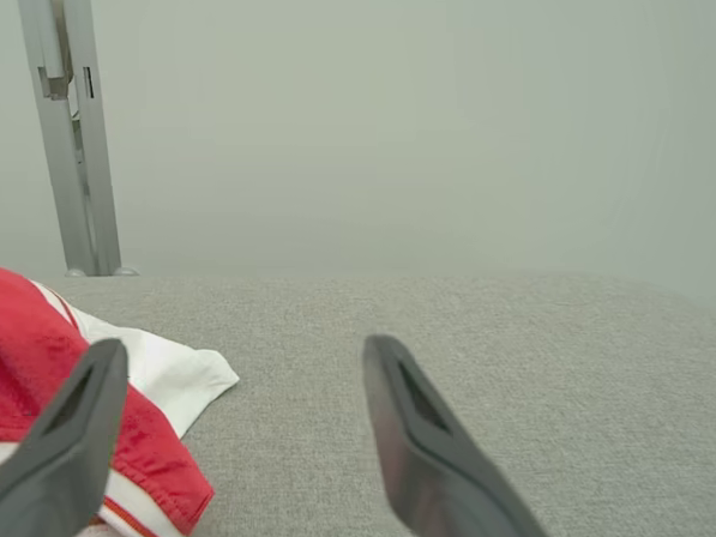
Input: Compute the depth of pixel (414, 130) in camera coordinates. I need it in inches. Roughly is fine. Tell me briefly.
Output: Approximately 31 inches.
Input: Compute the depth of pixel (385, 38) in camera coordinates. I need it in inches. Roughly is fine. Tell me briefly.
Output: Approximately 29 inches.
Input: Compute the depth of pixel (212, 20) in camera coordinates. I need it in inches. Roughly is fine. Tell me briefly.
Output: Approximately 27 inches.
Input: Compute the depth of pixel (522, 305) in camera coordinates. I need it in inches. Roughly is fine. Tell me briefly.
Output: Approximately 19 inches.
Input: Compute the depth of pixel (462, 142) in camera coordinates. I need it in inches. Roughly is fine. Tell me briefly.
Output: Approximately 32 inches.
Input: Compute the depth of pixel (85, 296) in camera coordinates. I need it in inches. Roughly is fine. Tell me briefly.
Output: Approximately 17 inches.
Input: From pixel (85, 296), how far is pixel (414, 130)? I need it in inches. Roughly is fine. Tell me briefly.
Output: It's about 19 inches.
Input: How far back from the lens is pixel (214, 65)? I need it in inches. Roughly is fine. Tell me briefly.
Output: Roughly 28 inches.
